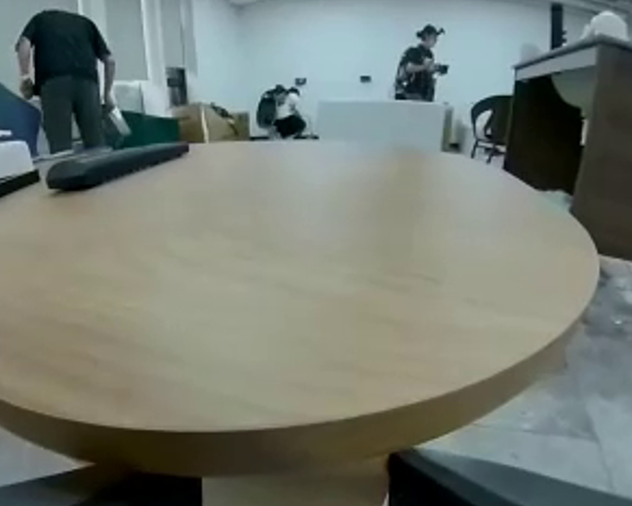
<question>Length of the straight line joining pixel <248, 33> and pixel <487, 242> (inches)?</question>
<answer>252.1 inches</answer>
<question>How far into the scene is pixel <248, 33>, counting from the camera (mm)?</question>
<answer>5102 millimeters</answer>
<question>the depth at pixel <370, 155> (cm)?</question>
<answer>26.4 centimeters</answer>
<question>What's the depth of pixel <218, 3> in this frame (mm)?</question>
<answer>4539 millimeters</answer>
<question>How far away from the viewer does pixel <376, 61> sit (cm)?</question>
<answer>479.8 centimeters</answer>
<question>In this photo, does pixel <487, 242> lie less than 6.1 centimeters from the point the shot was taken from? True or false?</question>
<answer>false</answer>
